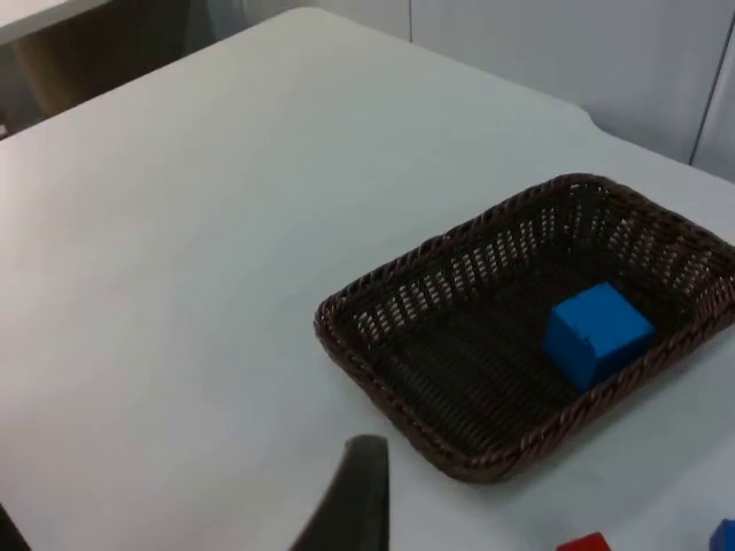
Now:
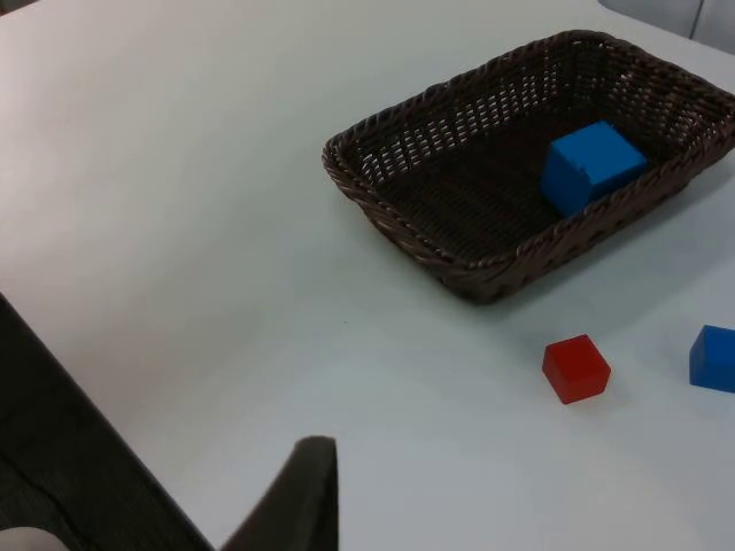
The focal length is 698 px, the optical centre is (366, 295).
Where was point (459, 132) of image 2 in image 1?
[457, 282]
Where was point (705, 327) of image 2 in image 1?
[724, 522]
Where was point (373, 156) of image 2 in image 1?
[368, 315]
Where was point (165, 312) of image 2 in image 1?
[148, 495]
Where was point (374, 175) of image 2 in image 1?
[369, 333]
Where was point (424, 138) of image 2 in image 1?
[420, 291]
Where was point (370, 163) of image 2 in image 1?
[365, 322]
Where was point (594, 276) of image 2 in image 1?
[604, 448]
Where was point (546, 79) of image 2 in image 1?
[544, 223]
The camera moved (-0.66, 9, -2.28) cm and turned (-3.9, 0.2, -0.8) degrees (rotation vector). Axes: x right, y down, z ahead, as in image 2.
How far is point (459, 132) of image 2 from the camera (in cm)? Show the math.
Match in image 1: (457, 282)
Lens distortion: small
Without the rotation = (457, 282) rotated by (3.9, -0.2, 0.8) degrees = (455, 236)
Shift in y = 236 - 132 = 104 px
Pixels from centre = 236 - 295 = -59 px
Depth = (focal length * move down - pixels from centre * move ahead) / shift = (698 * 9 - (-59) * (-2.28)) / 104 = (6282 - 134.52) / 104 = 6147.48 / 104 = 59.1 cm
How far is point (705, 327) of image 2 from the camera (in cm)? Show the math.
Match in image 1: (724, 522)
Lens distortion: small
Without the rotation = (724, 522) rotated by (3.9, -0.2, 0.8) degrees = (711, 475)
Shift in y = 475 - 327 = 148 px
Pixels from centre = 475 - 295 = 180 px
Depth = (focal length * move down - pixels from centre * move ahead) / shift = (698 * 9 - 180 * (-2.28)) / 148 = (6282 - (-410.4)) / 148 = 6692.4 / 148 = 45.2 cm
